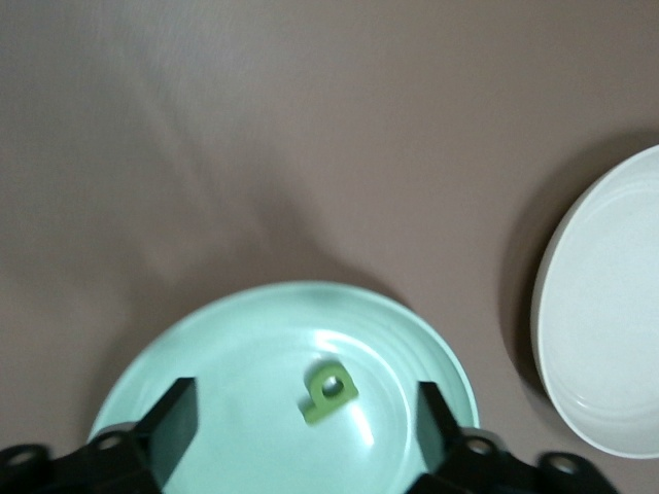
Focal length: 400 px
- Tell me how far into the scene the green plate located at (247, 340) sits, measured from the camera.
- 20.5 cm or so.
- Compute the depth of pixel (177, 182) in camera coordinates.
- It's 19.4 cm away.
